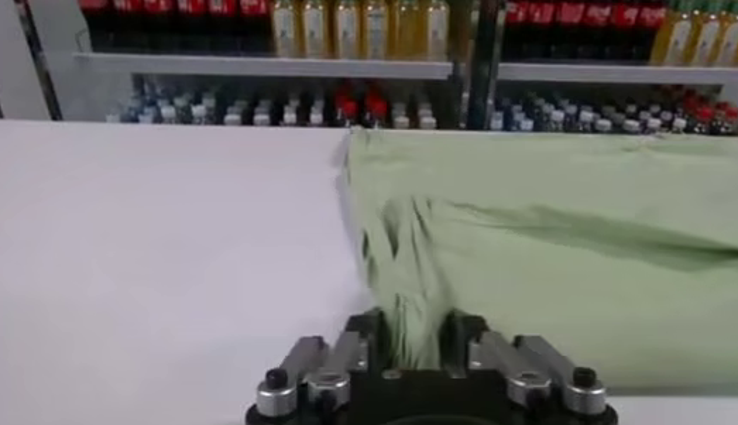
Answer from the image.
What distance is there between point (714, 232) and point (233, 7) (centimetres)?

105 centimetres

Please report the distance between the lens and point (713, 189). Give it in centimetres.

40 centimetres

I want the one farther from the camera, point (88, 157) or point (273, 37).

Point (273, 37)

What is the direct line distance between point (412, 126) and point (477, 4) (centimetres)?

36 centimetres

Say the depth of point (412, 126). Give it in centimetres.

125 centimetres

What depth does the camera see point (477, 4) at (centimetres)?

99 centimetres

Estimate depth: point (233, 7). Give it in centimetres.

108 centimetres

